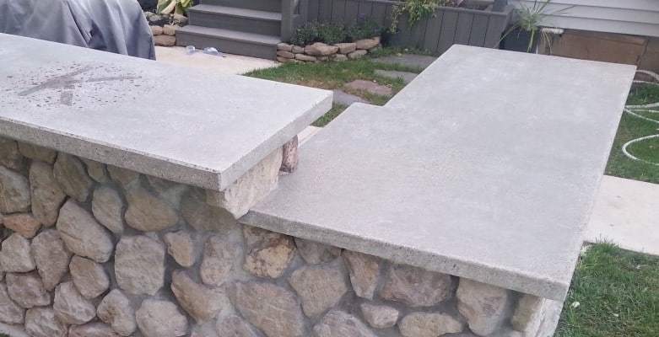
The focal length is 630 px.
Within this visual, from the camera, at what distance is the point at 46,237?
2.11 meters

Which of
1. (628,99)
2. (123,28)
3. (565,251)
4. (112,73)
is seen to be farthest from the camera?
(628,99)

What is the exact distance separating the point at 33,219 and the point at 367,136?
1.21 m

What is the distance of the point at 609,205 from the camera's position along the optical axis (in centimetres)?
342

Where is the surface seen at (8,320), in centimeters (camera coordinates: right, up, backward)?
(-121, -58, -237)

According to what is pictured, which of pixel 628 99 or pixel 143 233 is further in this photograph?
pixel 628 99

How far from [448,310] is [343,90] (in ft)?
11.7

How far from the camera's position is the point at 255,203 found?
5.95ft

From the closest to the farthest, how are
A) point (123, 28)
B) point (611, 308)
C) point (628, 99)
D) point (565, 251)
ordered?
point (565, 251), point (611, 308), point (123, 28), point (628, 99)

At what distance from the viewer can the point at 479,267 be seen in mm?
1567

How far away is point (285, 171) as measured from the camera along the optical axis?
2.03 meters

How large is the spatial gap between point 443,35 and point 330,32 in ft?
3.69

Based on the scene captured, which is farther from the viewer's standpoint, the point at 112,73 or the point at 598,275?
the point at 598,275

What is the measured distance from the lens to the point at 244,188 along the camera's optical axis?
5.70 ft

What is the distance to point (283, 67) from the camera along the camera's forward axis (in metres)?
5.67

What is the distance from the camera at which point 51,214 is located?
2047mm

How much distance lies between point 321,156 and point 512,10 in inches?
178

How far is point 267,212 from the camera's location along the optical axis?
177 cm

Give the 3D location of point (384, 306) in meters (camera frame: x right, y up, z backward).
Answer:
(0.15, -0.39, -1.77)

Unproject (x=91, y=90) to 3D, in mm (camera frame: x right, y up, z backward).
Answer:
(-756, 248, -1990)

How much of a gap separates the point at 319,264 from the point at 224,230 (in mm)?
296

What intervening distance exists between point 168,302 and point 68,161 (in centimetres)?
54

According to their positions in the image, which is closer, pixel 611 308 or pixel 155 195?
pixel 155 195
